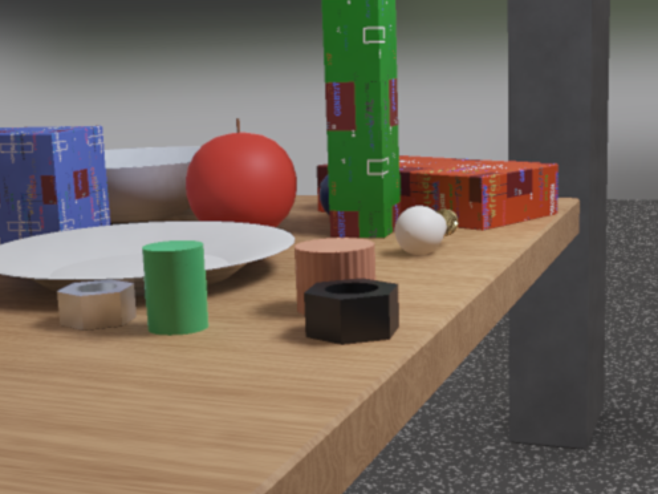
**Guess how far the cylinder located at [175, 287] is from the lens. Tell me briefly.**
Close to 49.6 cm.

**Checking: how far is the box located at [19, 175] from my camera right now? Answer in a sentence.**
The camera is 73.9 cm from the box located at [19, 175].

**What's the depth of the plate located at [125, 251] in this frame? Answer in a sentence.**
It's 69.1 cm away.

**Checking: how far is the spot at pixel [304, 474] from my camera right now? Answer in a sentence.**
It's about 35.0 cm away.

**Compute the depth of the spot at pixel [360, 341] in camera coordinates. Tell me briefly.**
Approximately 47.5 cm.

**Of the two, the spot at pixel [198, 260] and the spot at pixel [352, 17], which one is farther back? Answer in a sentence.**
The spot at pixel [352, 17] is further away.

**Is the camera more than 100 cm away from the spot at pixel [65, 183]?**
Nope.

**Estimate, in the real 3D scene, the distance from the box located at [19, 175] to the cylinder located at [175, 287]. Tell me briefly.**
Around 28.8 cm.

